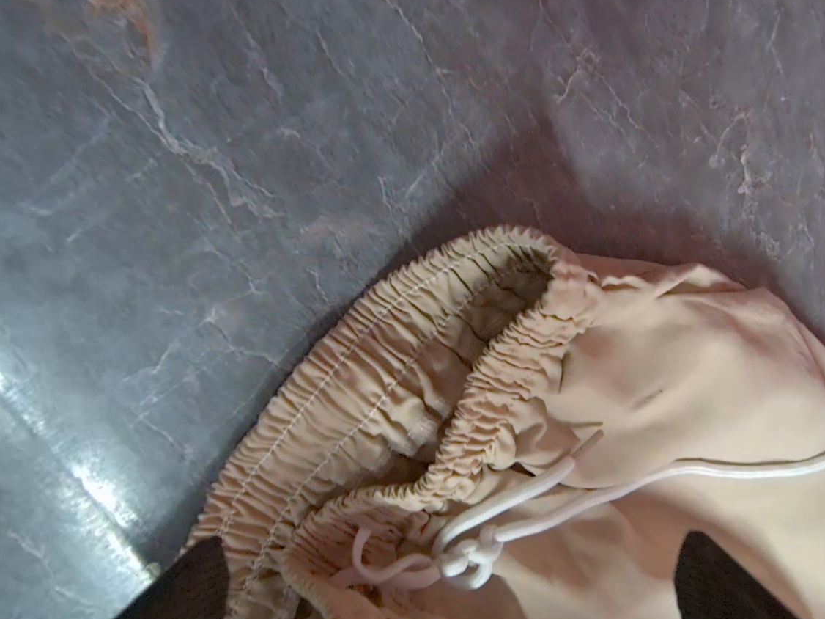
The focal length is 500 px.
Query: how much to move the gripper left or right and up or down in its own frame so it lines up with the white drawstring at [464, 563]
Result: 0.3 in right, then 3.6 in down.
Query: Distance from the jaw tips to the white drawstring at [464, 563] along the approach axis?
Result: 2.6 in forward.
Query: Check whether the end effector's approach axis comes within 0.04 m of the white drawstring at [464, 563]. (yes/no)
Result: no
